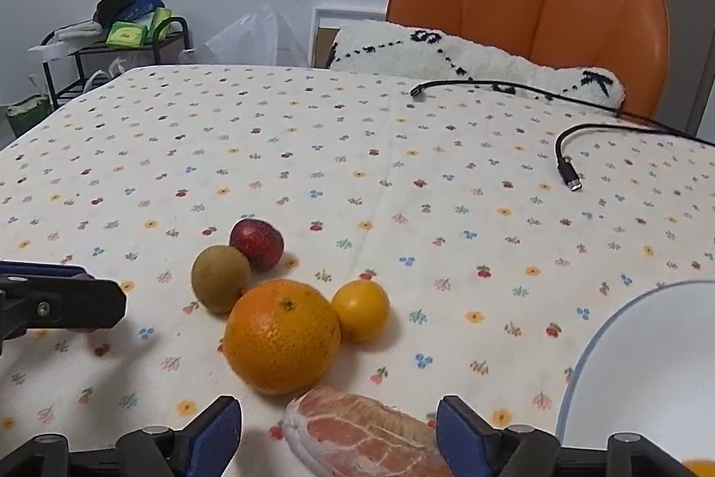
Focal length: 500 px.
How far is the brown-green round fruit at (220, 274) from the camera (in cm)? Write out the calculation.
Actual size: about 2.7 cm
Opposite edges: (200, 302), (237, 251)
Size in pixels = sqrt((237 - 200)^2 + (302 - 251)^2) = 63 px
Distance = focal length * actual size / size in pixels = 500 * 2.7 / 63 = 21.4 cm
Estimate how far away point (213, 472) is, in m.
0.107
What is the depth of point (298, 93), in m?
0.391
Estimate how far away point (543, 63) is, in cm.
70.6
